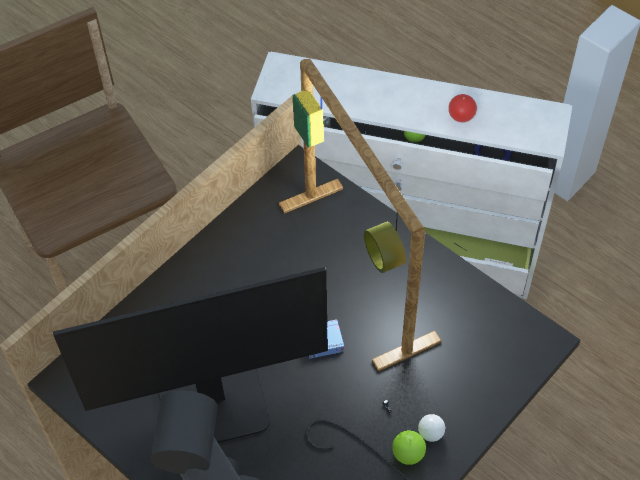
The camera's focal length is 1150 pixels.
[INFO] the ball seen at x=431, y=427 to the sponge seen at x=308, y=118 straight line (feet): 2.3
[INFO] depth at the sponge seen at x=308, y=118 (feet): 8.0
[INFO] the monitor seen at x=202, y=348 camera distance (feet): 7.5
